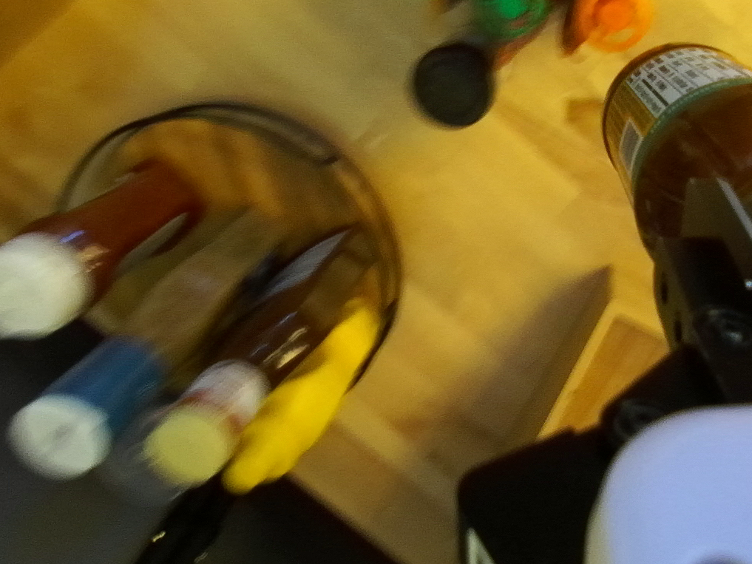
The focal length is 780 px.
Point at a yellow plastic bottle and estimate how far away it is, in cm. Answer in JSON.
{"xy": [303, 401], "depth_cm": 45.6}
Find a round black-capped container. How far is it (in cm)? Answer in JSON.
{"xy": [452, 83], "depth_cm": 40.2}
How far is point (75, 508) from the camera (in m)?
0.68
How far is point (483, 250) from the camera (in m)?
0.55
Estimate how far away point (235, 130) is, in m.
0.52
